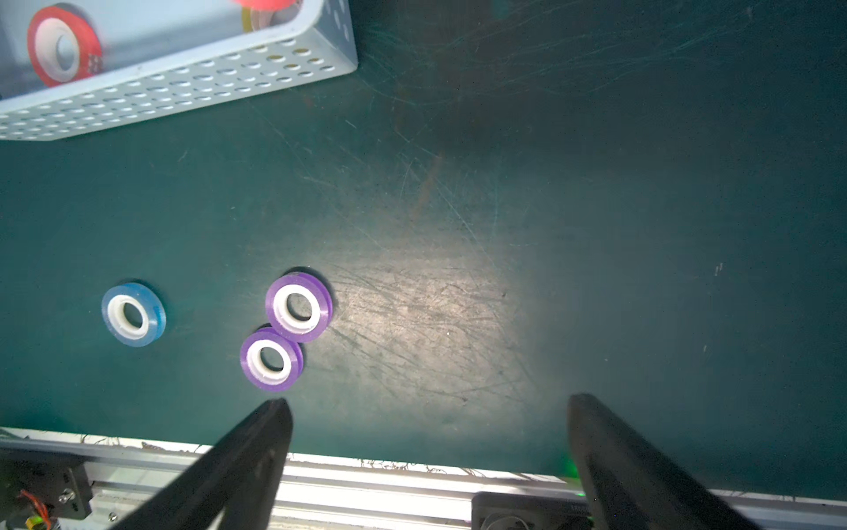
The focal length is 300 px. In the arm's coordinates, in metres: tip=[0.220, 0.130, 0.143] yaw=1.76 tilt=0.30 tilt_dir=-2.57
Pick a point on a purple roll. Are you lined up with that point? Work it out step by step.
Purple roll: at (298, 330)
Where the gripper would land: (444, 291)
Offset right in the image ≈ -0.120 m
Offset up in the image ≈ -0.034 m
Image right, in the arm's axes = (cos(yaw), sin(yaw)) = (cos(1.76), sin(1.76)) = (-0.188, 0.982)
Image up, in the arm's axes = (-sin(yaw), cos(yaw)) = (-0.982, -0.188)
Move = offset right * image right + offset up * image up = -0.120 * (-0.188, 0.982) + (-0.034) * (-0.982, -0.188) = (0.056, -0.111) m
Goal = tip + move = (0.220, 0.130) + (0.056, -0.111) = (0.276, 0.019) m
Distance to move = sqrt(0.056^2 + (-0.111)^2) = 0.124 m
Lined up (within 0.02 m)? 0.124 >= 0.02, so no
